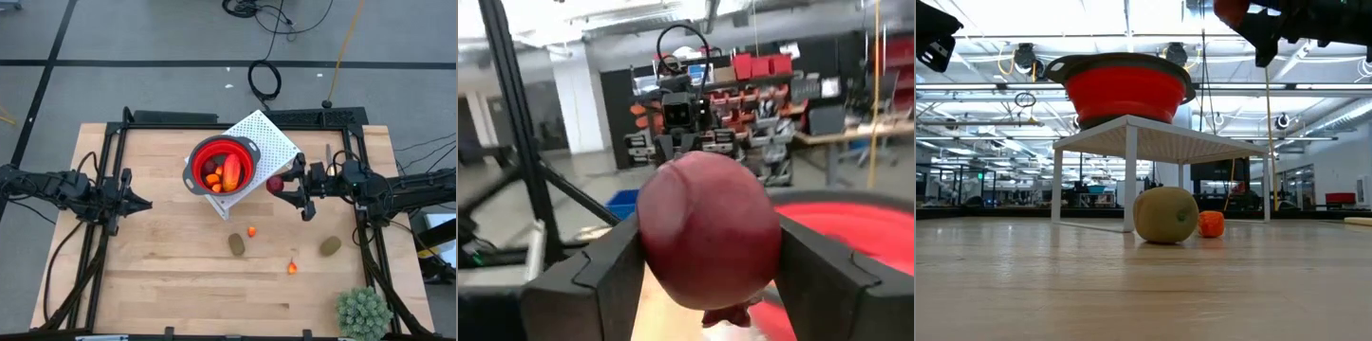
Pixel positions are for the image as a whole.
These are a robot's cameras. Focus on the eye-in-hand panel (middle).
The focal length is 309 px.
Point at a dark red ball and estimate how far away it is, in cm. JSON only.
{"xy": [708, 230], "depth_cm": 7.9}
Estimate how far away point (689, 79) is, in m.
0.545
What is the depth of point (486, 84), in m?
4.833
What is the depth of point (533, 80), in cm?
527.6
